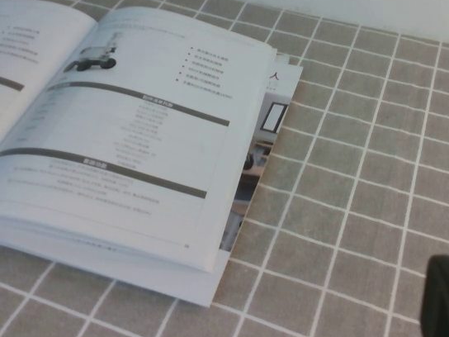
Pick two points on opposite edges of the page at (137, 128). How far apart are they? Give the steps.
True size: about 20.0 cm
Edges: (36, 100), (242, 158)
Size in the image = sqrt((242 - 36)^2 + (158 - 100)^2) = 214 px
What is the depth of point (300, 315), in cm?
35.2
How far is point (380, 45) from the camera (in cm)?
58.3
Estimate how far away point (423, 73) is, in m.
0.552
